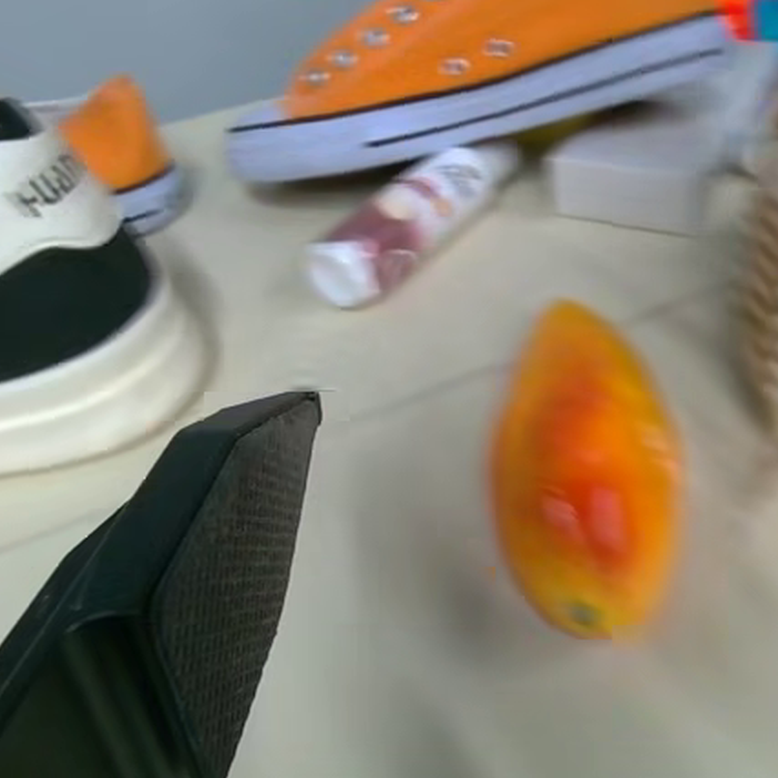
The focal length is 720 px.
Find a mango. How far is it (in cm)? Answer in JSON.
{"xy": [585, 467], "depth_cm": 17.8}
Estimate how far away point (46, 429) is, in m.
0.254
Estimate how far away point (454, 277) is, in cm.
33.6
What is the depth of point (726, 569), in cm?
20.6
